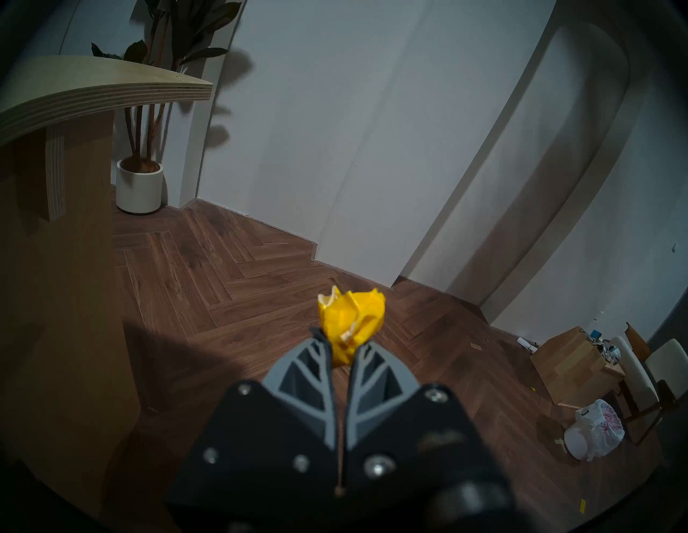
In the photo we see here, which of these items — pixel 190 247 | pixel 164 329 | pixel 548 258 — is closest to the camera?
pixel 164 329

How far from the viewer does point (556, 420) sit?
1.183 m

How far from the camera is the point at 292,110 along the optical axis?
1255 millimetres

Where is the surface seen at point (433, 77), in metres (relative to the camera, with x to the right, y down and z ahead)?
(0.394, -0.799, 1.002)

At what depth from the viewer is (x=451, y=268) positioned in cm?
172.3

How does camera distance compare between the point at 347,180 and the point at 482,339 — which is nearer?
the point at 347,180

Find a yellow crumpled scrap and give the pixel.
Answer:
(351,318)

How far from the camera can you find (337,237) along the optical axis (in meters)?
1.416

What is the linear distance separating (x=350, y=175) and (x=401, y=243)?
45.9 centimetres

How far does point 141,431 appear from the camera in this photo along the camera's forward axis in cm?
53.9

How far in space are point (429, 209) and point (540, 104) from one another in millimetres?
859

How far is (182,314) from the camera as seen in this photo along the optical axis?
33.72 inches

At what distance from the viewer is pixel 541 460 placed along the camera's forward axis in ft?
3.025

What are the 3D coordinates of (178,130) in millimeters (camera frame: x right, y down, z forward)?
(-772, -652, 1130)

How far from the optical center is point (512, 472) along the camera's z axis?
2.732ft

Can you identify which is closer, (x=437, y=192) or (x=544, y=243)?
(x=437, y=192)

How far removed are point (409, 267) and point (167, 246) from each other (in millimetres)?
1382

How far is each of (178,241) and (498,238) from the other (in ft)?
5.928
